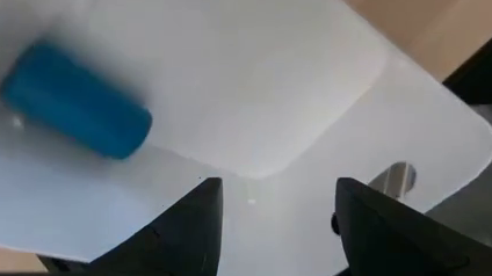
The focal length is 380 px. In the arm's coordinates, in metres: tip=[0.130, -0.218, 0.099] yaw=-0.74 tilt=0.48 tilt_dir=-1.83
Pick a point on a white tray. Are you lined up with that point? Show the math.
White tray: pixel (331, 92)
Going straight down, the gripper lands at: (212, 26)
Gap right in the picture: about 0.068 m
Gap up in the picture: about -0.049 m
Picture right, in the arm's axes = (cos(yaw), sin(yaw)) = (cos(-0.74), sin(-0.74)) = (0.738, -0.674)
Picture up, in the arm's axes = (-sin(yaw), cos(yaw)) = (0.674, 0.738)
Move = gap right * picture right + gap up * picture up = 0.068 * (0.738, -0.674) + (-0.049) * (0.674, 0.738) = (0.017, -0.082) m
Target = tip + move = (0.130, -0.218) + (0.017, -0.082) = (0.147, -0.300) m
Distance to move = sqrt(0.017^2 + (-0.082)^2) = 0.084 m
Lined up (within 0.02 m)? 0.084 >= 0.02, so no
